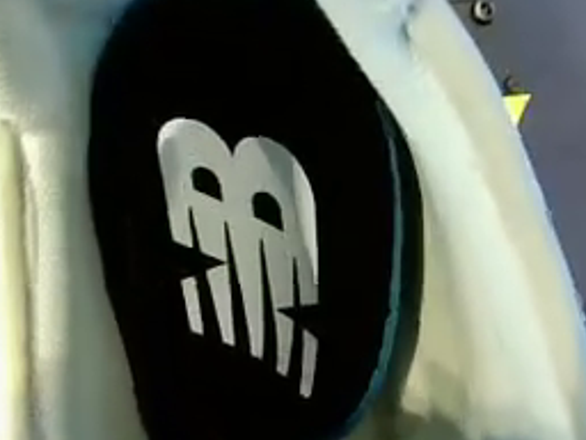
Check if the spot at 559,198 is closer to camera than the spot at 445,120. No
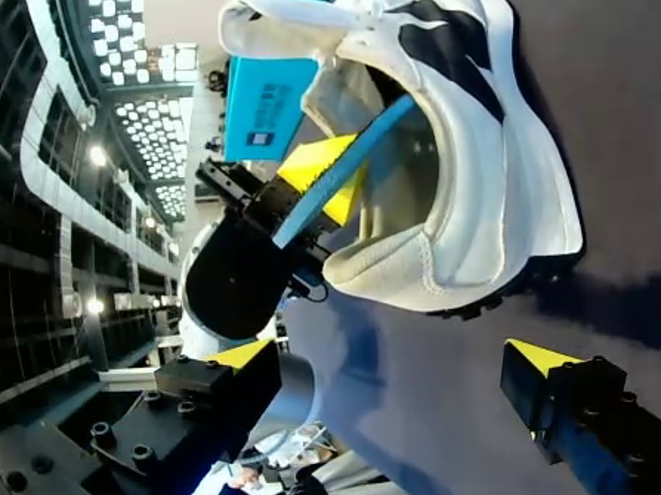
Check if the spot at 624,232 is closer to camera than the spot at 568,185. Yes
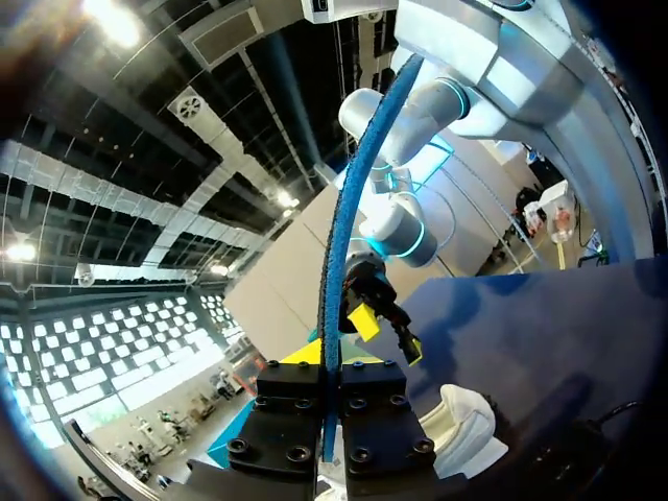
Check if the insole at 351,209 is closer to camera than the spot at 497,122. Yes
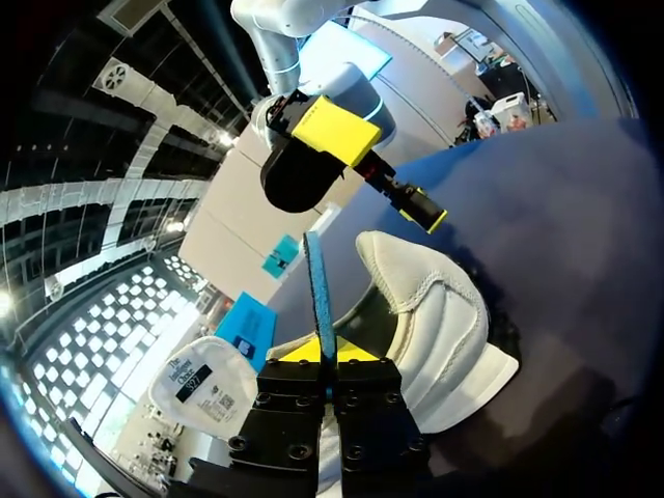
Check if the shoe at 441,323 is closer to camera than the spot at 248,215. Yes
